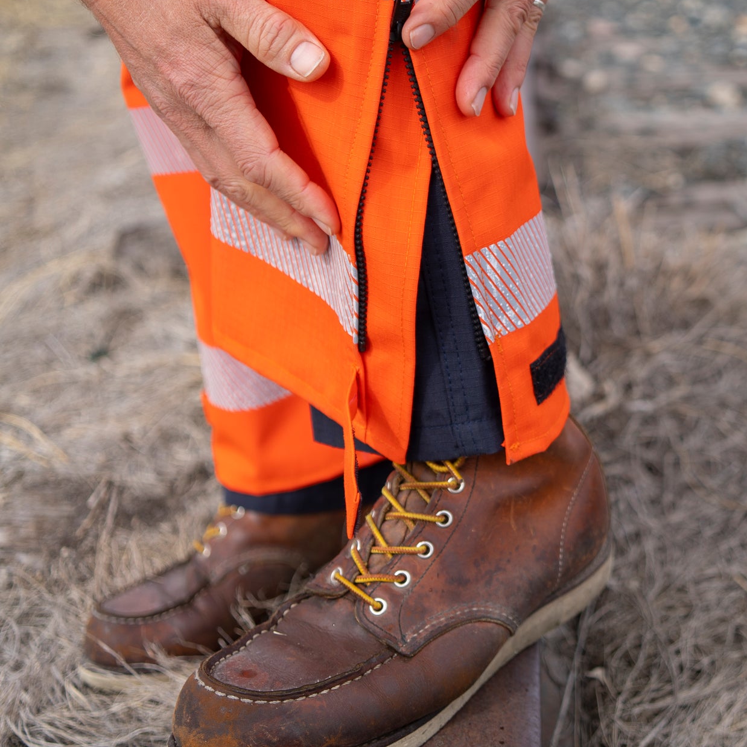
Query: Length of the black zipper teeth at (442, 190) (longest side) in millimetres? Roughly is fine. Answer in JSON.
Result: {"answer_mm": 181}
Query: how far apart the brown leather work boot at (209, 587) and the black zipper teeth at (442, 190)
Report lengths in millimetres. Roughly is fine. Answer in JSON.
Result: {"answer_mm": 369}
Query: quick check: the brown leather work boot at (209, 587) or the black zipper at (435, 172) closer to cam? Answer in JSON.
Result: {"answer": "black zipper"}
Query: The black zipper teeth at (442, 190) is how far from the camera in millimetres? Roughly is fine. Answer in JSON.
Result: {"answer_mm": 636}
